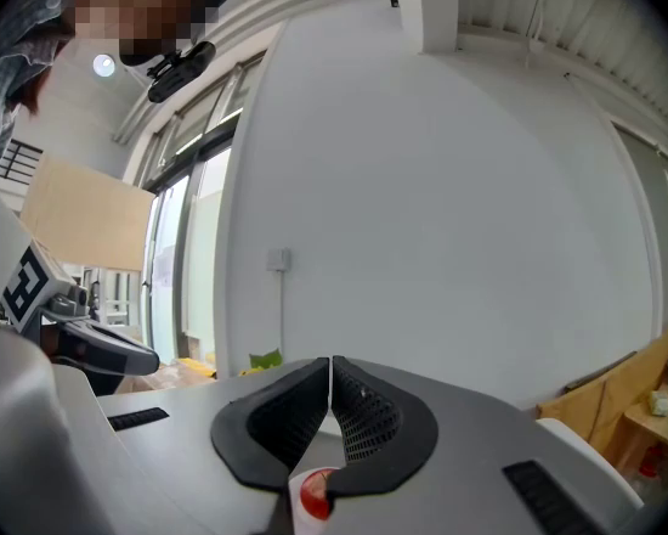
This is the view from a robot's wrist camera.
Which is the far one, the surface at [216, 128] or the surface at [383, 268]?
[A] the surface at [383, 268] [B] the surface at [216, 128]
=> B
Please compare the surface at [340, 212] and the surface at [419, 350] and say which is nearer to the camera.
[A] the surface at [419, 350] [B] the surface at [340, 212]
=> A
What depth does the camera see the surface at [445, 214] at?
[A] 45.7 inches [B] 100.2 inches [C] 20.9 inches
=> C
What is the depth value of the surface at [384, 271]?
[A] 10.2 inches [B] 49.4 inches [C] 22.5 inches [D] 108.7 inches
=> C
